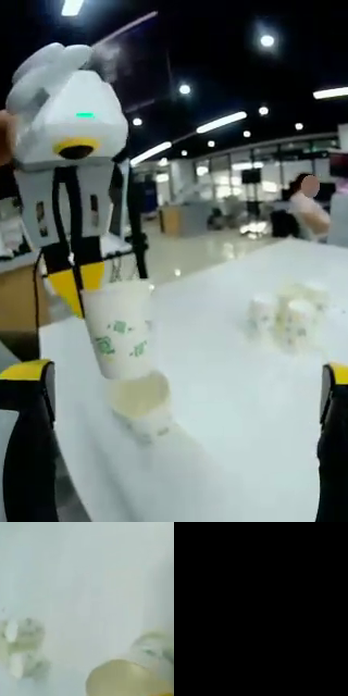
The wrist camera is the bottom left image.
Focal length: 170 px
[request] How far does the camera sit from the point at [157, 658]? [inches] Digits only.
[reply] 4.2
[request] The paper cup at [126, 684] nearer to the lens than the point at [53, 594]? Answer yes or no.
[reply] Yes
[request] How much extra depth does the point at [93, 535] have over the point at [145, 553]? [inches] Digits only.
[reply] 2.4
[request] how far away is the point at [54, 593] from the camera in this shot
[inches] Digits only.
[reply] 15.6
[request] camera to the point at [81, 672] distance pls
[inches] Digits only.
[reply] 13.5
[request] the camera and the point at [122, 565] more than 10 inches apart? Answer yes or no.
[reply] Yes
